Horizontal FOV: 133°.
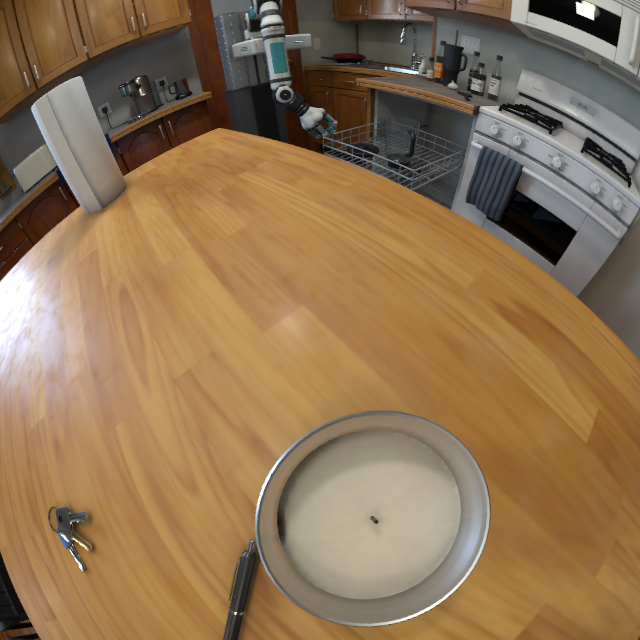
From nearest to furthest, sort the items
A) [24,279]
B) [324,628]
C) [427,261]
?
[324,628] → [427,261] → [24,279]

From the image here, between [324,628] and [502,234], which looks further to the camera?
[502,234]

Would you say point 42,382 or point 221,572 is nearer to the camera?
point 221,572

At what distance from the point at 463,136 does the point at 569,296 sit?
166.6 cm

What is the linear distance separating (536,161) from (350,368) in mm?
1125

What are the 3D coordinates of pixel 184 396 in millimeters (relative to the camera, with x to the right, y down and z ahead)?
(-107, 61, 195)

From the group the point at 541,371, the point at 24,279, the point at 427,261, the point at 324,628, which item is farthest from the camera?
the point at 24,279

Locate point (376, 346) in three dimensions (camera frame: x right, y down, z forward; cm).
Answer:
(4.4, 2.1, 21.1)

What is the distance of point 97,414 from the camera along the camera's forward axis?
0.185 metres

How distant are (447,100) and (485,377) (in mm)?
1145

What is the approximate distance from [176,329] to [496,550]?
0.317 m

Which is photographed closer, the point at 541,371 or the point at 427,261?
the point at 541,371

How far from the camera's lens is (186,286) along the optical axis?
26.0 cm

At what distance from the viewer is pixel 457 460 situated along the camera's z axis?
0.103 m

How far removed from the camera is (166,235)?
0.316 m

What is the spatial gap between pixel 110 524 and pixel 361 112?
2417 millimetres

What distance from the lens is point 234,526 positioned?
0.464ft

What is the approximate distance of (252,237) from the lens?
0.964ft

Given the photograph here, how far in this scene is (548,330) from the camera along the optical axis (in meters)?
0.205

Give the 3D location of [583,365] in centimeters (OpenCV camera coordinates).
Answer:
(25.7, 4.4, 18.0)

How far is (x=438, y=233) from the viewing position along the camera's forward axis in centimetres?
28.2

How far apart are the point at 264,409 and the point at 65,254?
0.481 m

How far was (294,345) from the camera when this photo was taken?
0.216 meters
